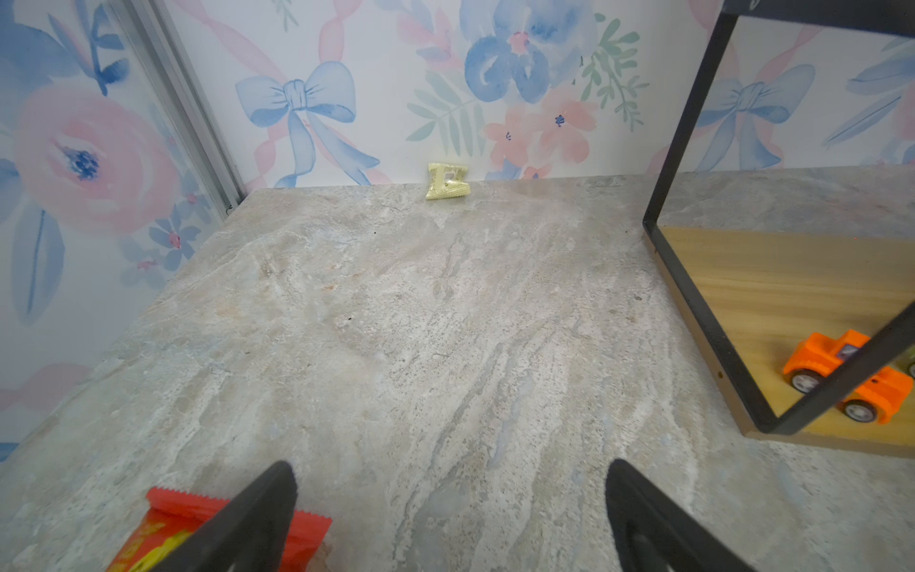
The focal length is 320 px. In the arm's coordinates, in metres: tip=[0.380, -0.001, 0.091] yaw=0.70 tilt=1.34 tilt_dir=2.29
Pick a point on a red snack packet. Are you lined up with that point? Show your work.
Red snack packet: pixel (176, 515)
Where the gripper would land, going straight down: (457, 560)
Error right in the picture ≈ -0.121 m
Error up in the picture ≈ 0.009 m
Picture right, in the arm's axes = (cos(yaw), sin(yaw)) = (cos(0.70), sin(0.70)) = (0.765, 0.644)
Picture up, in the arm's axes = (-sin(yaw), cos(yaw)) = (-0.644, 0.765)
Move = error right * picture right + error up * picture up = -0.121 * (0.765, 0.644) + 0.009 * (-0.644, 0.765) = (-0.098, -0.071) m
Target = tip + move = (0.380, -0.001) + (-0.098, -0.071) = (0.282, -0.072) m
Length of the move = sqrt((-0.098)^2 + (-0.071)^2) = 0.121 m
Lined up (within 0.02 m)? 0.121 >= 0.02, so no
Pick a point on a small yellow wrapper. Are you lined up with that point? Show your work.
Small yellow wrapper: pixel (446, 175)
Where the gripper would land, going straight down: (457, 560)
Error right in the picture ≈ -0.004 m
Error up in the picture ≈ 0.352 m
Picture right, in the arm's axes = (cos(yaw), sin(yaw)) = (cos(0.70), sin(0.70)) = (0.765, 0.644)
Picture up, in the arm's axes = (-sin(yaw), cos(yaw)) = (-0.644, 0.765)
Move = error right * picture right + error up * picture up = -0.004 * (0.765, 0.644) + 0.352 * (-0.644, 0.765) = (-0.230, 0.267) m
Target = tip + move = (0.380, -0.001) + (-0.230, 0.267) = (0.150, 0.266) m
Length of the move = sqrt((-0.230)^2 + 0.267^2) = 0.352 m
Lined up (within 0.02 m)? 0.352 >= 0.02, so no
